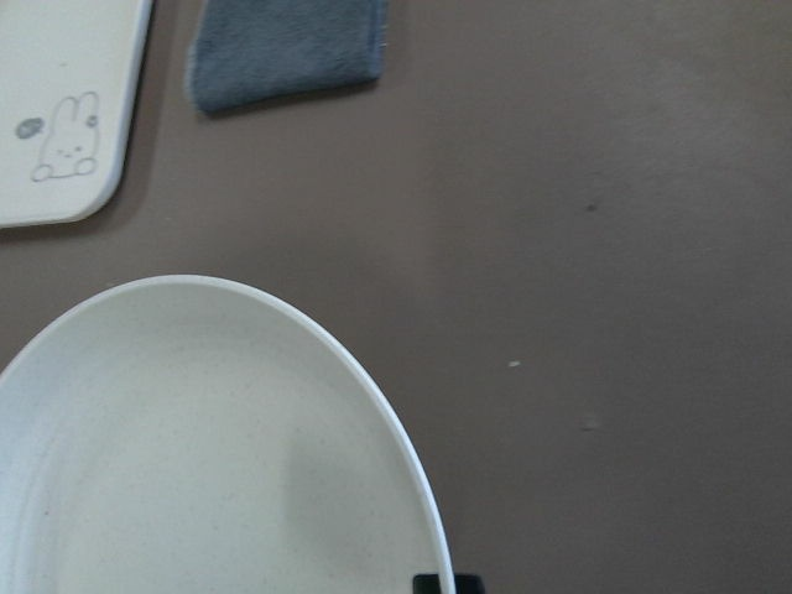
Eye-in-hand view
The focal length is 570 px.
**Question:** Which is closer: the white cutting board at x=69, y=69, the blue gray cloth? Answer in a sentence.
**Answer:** The blue gray cloth is closest.

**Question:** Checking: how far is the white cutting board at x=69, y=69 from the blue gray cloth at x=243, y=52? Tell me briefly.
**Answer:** approx 6.4 in

